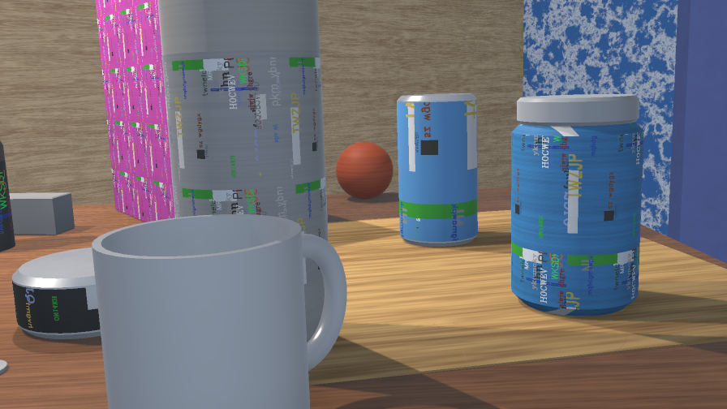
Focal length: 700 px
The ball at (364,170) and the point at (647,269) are 0.362 meters apart.
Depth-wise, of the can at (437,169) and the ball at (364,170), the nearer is the can.
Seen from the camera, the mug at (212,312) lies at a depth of 0.220 meters.
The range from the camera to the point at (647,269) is 0.486 meters.
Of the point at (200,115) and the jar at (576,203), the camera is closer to the point at (200,115).
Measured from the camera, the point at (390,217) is 0.701 meters away.
